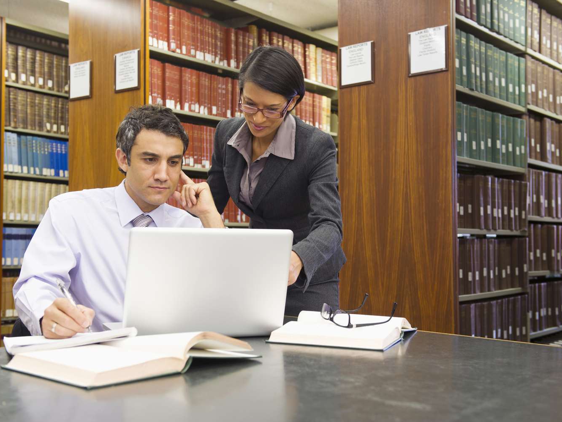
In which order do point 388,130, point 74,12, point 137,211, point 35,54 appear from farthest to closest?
1. point 35,54
2. point 74,12
3. point 388,130
4. point 137,211

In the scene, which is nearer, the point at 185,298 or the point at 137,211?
the point at 185,298

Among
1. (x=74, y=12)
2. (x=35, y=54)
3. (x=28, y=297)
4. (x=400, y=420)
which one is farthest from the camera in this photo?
(x=35, y=54)

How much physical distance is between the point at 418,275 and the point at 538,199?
172cm

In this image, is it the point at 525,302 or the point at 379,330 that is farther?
the point at 525,302

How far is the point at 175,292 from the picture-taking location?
112 centimetres

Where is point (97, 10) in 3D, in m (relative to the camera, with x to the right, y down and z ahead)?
(-1.06, -1.15, 3.52)

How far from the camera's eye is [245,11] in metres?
3.95

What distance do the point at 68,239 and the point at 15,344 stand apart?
0.54m

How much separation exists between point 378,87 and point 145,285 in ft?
7.12

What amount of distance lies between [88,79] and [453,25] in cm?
206

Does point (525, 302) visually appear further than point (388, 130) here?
Yes

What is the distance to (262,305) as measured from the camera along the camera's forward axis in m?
1.21

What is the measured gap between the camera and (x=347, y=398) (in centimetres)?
79

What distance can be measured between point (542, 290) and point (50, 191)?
3583 millimetres

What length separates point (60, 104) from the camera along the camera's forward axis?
15.3 ft

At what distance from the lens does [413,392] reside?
2.67ft

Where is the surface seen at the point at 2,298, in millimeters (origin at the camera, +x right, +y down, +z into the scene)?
(-1961, 613, 4299)

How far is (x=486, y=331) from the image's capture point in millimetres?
3449

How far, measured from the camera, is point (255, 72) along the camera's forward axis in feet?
5.73

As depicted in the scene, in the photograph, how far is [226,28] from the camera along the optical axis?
12.7ft

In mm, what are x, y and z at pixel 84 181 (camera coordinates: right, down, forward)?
(-1156, -172, 3592)

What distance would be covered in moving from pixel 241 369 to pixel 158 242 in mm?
275
